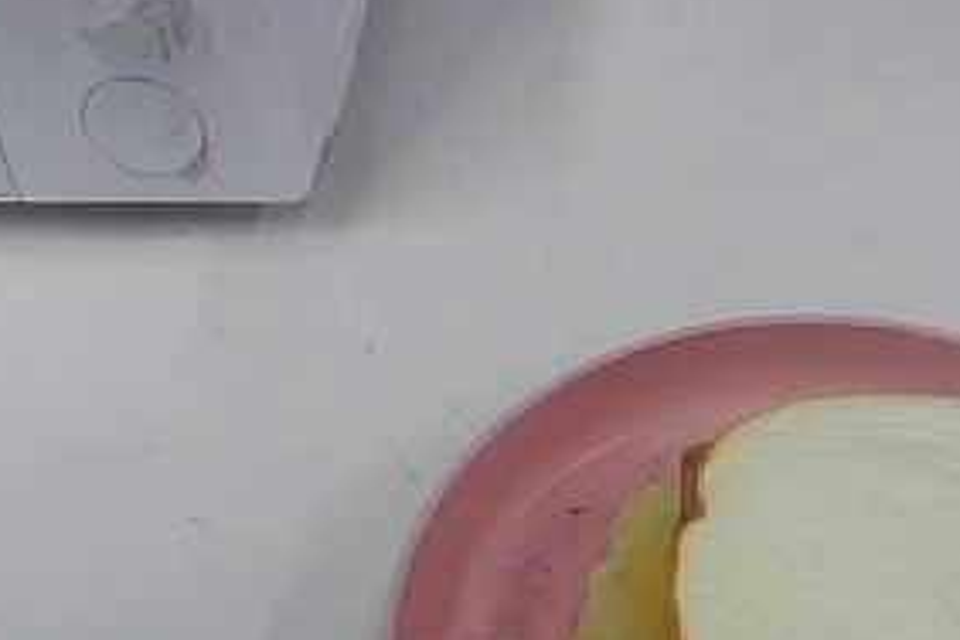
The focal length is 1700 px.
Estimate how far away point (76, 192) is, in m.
0.529
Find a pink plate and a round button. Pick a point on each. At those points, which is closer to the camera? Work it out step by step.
Pink plate: at (519, 529), depth ~ 44.2 cm
Round button: at (137, 120), depth ~ 50.6 cm
Depths: 44.2 < 50.6
Closer to the camera: pink plate
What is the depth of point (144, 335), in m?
0.516
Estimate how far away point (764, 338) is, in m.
0.458
